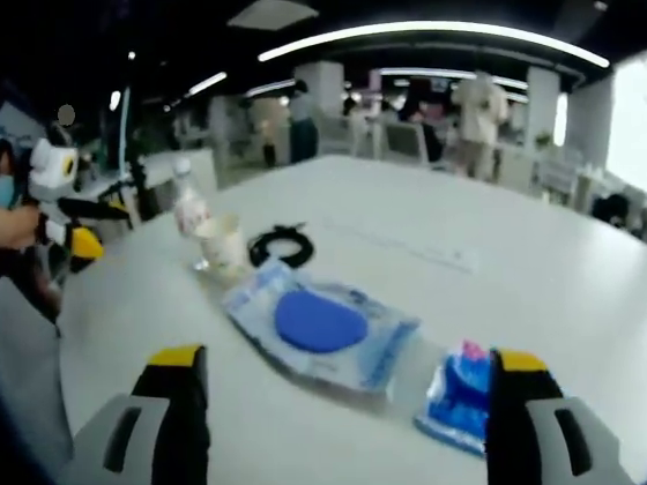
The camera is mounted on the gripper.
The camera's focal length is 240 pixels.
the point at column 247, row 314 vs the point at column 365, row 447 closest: The point at column 365, row 447
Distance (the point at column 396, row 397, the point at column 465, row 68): 224.6 inches
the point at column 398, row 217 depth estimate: 19.5 inches
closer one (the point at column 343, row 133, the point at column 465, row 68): The point at column 343, row 133
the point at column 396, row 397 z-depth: 7.1 inches
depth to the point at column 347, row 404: 7.1 inches
